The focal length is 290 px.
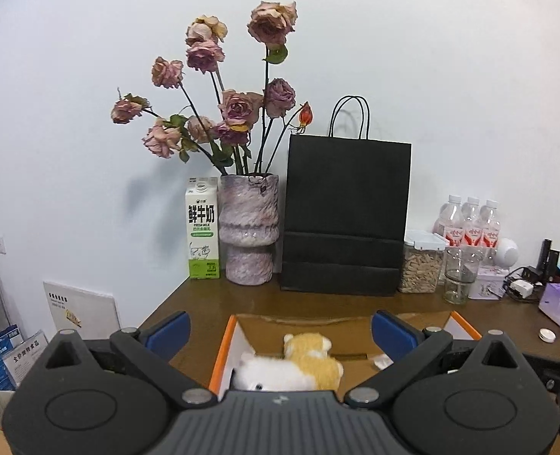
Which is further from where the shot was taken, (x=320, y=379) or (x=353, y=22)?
(x=353, y=22)

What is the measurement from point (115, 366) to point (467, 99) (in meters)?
0.825

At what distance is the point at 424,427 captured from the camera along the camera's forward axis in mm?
42

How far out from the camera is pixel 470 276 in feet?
1.765

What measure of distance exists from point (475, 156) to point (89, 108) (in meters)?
1.125

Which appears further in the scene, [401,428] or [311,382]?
[311,382]

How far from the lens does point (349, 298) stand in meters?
0.577

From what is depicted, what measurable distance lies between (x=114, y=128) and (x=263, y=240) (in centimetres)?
56.5

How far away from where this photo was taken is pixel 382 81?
0.595 meters

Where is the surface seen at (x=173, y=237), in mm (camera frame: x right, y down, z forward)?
(-294, 24, 749)

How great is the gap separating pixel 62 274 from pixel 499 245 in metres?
1.443

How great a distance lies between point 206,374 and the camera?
338 millimetres

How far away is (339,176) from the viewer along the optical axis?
0.559 meters

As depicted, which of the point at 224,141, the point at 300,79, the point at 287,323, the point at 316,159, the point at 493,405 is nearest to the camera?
the point at 493,405

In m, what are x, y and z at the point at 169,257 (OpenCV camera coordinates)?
(-0.315, 0.083, 0.764)

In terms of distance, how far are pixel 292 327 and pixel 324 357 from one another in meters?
0.076

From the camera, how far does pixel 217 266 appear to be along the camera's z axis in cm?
65.0

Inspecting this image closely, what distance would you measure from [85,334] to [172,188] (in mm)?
727

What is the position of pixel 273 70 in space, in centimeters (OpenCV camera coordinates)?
(-1.7, -38.4, 62.2)

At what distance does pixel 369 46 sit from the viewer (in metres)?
0.577

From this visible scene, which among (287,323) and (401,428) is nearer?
(401,428)

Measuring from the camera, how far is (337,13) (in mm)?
565

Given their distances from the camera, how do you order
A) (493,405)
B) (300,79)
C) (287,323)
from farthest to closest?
(300,79) > (287,323) > (493,405)
